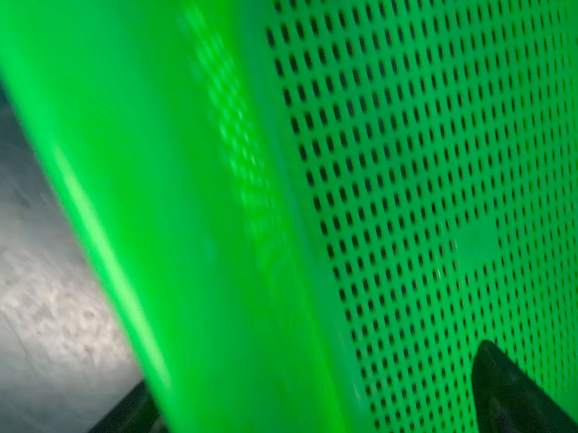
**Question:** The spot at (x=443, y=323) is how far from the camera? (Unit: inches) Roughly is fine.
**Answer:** 7 in

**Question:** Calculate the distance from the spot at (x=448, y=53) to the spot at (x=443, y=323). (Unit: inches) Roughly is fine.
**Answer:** 5 in

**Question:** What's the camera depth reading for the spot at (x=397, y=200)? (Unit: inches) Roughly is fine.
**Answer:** 6 in

